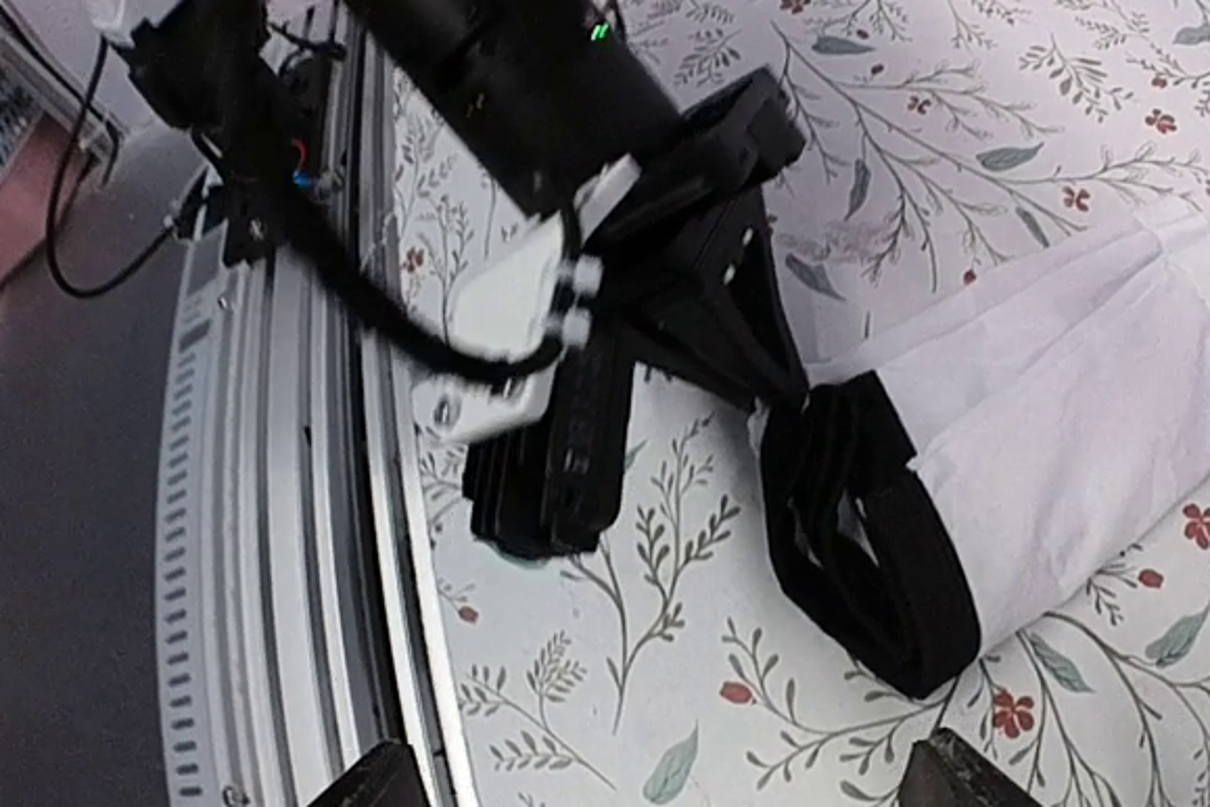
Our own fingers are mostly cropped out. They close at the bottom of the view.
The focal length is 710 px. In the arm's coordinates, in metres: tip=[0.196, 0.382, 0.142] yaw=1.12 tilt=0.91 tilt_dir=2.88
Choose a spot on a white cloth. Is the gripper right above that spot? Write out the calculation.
White cloth: pixel (1066, 396)
Where the gripper would land: (762, 748)
Offset right in the picture ≈ 0.118 m
Offset up in the picture ≈ 0.105 m
Picture right, in the arm's axes = (cos(yaw), sin(yaw)) = (cos(1.12), sin(1.12)) = (0.436, 0.900)
Picture up, in the arm's axes = (-sin(yaw), cos(yaw)) = (-0.900, 0.436)
Move = offset right · picture right + offset up · picture up = 0.118 · (0.436, 0.900) + 0.105 · (-0.900, 0.436) = (-0.043, 0.152) m
New position = tip + move = (0.196, 0.382) + (-0.043, 0.152) = (0.153, 0.534) m
Distance to move = √((-0.043)² + 0.152²) = 0.158 m
Lined up (within 0.02 m)? 0.158 ≥ 0.02, so no
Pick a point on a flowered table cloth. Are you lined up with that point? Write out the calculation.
Flowered table cloth: pixel (1002, 82)
Where the gripper would land: (762, 748)
Offset right in the picture ≈ 0.146 m
Offset up in the picture ≈ 0.275 m
Picture right, in the arm's axes = (cos(yaw), sin(yaw)) = (cos(1.12), sin(1.12)) = (0.436, 0.900)
Picture up, in the arm's axes = (-sin(yaw), cos(yaw)) = (-0.900, 0.436)
Move = offset right · picture right + offset up · picture up = 0.146 · (0.436, 0.900) + 0.275 · (-0.900, 0.436) = (-0.184, 0.251) m
New position = tip + move = (0.196, 0.382) + (-0.184, 0.251) = (0.012, 0.633) m
Distance to move = √((-0.184)² + 0.251²) = 0.311 m
Lined up (within 0.02 m)? 0.311 ≥ 0.02, so no
